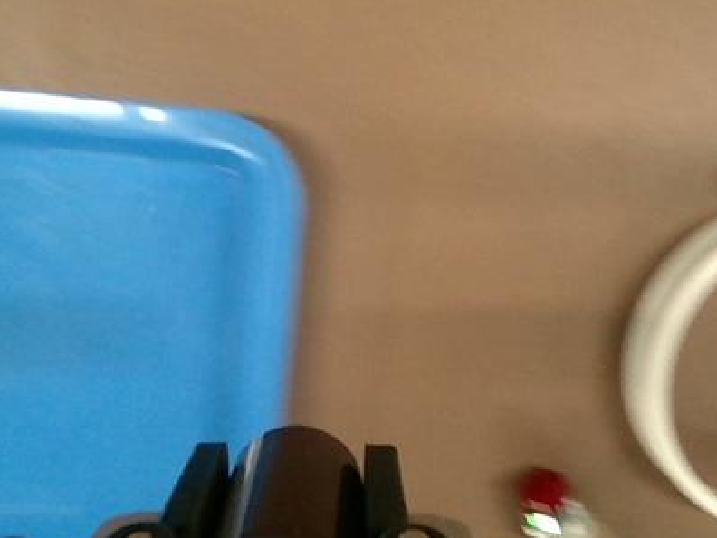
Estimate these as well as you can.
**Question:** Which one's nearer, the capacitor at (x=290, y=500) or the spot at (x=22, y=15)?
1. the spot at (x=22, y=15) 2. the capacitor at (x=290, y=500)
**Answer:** 2

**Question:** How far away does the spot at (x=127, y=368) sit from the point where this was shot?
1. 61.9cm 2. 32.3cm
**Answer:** 2

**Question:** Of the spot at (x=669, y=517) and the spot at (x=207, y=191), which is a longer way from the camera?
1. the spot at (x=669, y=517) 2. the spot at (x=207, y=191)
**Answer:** 1

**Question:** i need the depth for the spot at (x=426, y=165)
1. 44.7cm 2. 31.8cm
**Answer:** 2

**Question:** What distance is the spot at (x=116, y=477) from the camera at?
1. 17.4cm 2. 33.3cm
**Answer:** 2

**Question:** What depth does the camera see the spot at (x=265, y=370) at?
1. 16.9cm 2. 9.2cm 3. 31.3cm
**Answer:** 3

